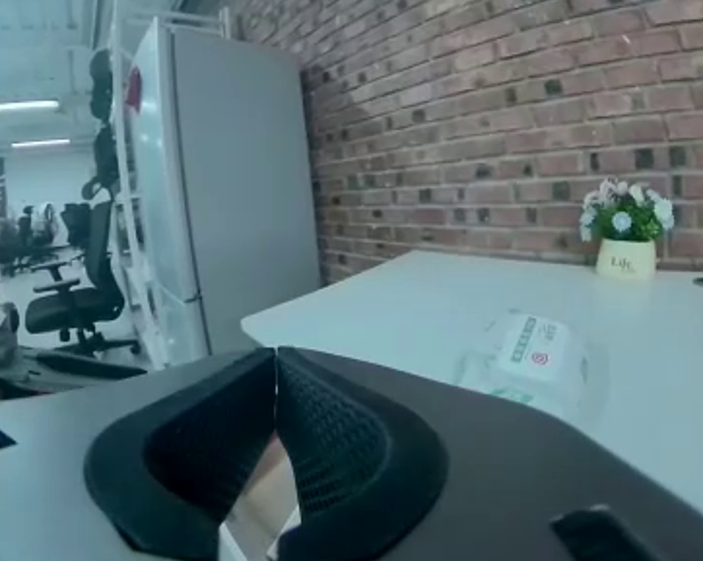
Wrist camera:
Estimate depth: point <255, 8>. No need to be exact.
around 96 centimeters
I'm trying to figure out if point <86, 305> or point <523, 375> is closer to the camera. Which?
point <523, 375>
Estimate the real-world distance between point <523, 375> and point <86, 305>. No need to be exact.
around 179 centimeters
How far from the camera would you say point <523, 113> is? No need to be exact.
around 60 centimeters
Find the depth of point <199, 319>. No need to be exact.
around 81 centimeters
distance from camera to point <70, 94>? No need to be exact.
around 212 centimeters
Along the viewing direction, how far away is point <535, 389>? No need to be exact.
around 26 centimeters
